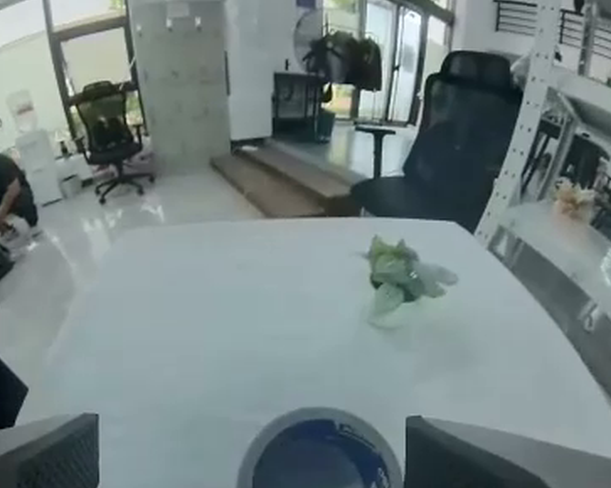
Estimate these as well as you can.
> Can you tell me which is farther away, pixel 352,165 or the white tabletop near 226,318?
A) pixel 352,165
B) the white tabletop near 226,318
A
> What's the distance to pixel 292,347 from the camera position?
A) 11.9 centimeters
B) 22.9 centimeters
B
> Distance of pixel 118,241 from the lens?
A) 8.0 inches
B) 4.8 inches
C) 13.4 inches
C
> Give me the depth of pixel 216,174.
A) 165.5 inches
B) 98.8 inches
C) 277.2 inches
B
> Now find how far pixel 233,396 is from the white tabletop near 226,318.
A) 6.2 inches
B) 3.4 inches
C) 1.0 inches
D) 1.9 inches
B
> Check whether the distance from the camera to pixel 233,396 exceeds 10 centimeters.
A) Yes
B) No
A
